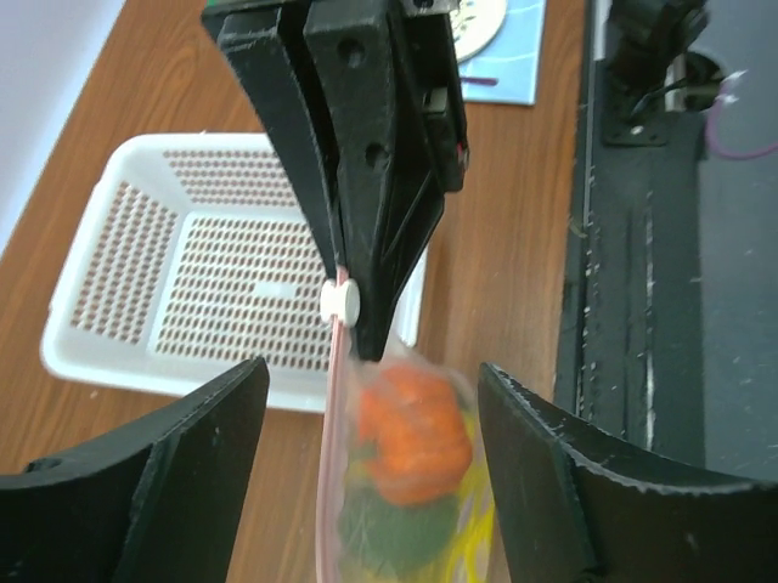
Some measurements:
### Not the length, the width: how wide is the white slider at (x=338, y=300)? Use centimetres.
1.5

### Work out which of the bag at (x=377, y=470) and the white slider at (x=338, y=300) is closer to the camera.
white slider

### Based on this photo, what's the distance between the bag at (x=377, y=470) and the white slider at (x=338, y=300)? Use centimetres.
7.6

